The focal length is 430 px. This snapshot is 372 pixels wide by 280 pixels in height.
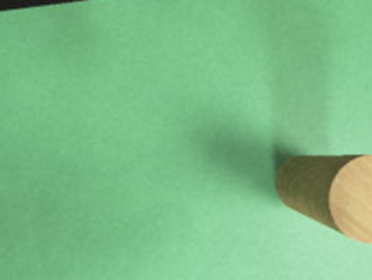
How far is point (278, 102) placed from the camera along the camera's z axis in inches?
8.49

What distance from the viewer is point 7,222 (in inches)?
8.38

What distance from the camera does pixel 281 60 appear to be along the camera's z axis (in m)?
0.22

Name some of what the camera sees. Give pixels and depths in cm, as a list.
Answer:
- cylinder (348, 194): 13.3 cm

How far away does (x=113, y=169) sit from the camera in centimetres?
21.4

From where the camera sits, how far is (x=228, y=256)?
21.3 cm
